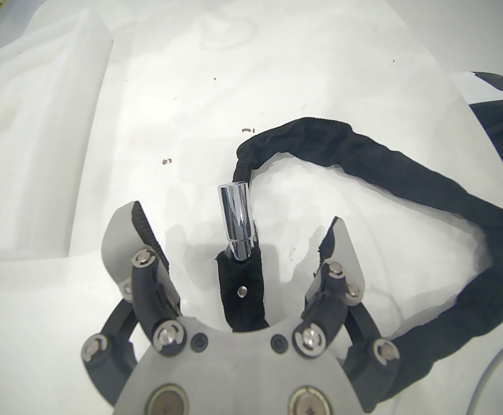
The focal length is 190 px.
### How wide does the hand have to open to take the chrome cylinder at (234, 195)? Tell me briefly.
Somewhere near 1.7 cm.

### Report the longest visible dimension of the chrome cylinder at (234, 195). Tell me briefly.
I make the chrome cylinder at (234, 195) about 4.8 cm.

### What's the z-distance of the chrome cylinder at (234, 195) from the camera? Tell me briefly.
Approximately 11.1 cm.

